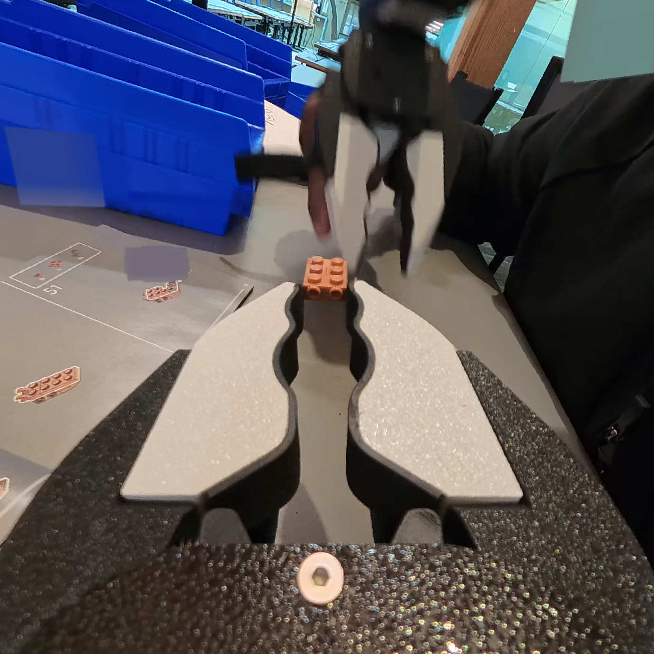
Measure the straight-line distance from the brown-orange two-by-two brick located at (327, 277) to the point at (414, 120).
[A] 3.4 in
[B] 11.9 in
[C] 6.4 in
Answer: C
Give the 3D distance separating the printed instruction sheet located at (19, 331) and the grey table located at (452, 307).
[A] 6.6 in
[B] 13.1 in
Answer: B
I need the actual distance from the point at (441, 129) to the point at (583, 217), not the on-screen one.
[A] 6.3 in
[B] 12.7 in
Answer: A
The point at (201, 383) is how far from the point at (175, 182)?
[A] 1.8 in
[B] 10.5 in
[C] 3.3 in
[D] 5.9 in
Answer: B
